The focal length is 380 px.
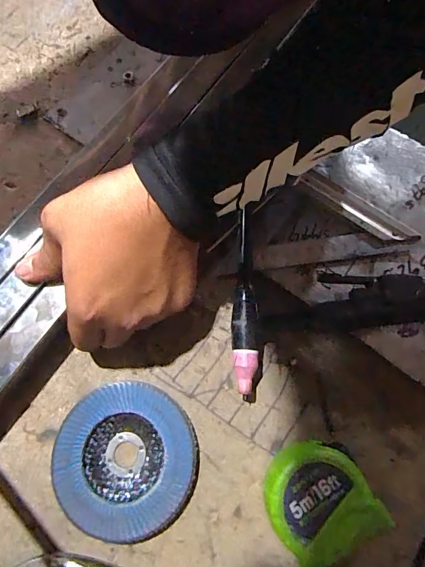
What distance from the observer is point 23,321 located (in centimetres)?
26.7

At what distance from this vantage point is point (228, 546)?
0.270 m

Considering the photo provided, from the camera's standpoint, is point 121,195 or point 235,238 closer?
point 121,195

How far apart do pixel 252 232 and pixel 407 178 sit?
15.8cm

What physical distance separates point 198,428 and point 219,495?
0.045m

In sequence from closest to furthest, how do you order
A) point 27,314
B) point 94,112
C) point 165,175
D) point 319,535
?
point 165,175 → point 319,535 → point 27,314 → point 94,112

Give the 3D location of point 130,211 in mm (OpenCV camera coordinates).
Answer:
(-47, -42, 214)

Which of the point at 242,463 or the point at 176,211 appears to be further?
the point at 242,463

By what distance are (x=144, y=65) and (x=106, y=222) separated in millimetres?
236

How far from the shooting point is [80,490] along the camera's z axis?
26.4cm

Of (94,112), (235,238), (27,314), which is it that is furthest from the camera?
(94,112)

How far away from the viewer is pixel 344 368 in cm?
30.0

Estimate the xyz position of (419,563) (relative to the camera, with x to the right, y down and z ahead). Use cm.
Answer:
(13.5, 18.2, 26.9)

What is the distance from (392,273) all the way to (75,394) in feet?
0.883

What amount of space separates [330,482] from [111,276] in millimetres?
185

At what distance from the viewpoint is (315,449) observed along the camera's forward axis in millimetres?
259

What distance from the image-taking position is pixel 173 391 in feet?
0.951

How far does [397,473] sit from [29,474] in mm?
259

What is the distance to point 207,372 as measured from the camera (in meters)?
0.296

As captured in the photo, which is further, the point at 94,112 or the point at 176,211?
the point at 94,112

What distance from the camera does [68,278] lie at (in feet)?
0.731

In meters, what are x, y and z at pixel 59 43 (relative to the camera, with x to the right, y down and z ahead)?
(-0.160, -0.250, 0.369)

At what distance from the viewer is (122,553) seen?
0.265m
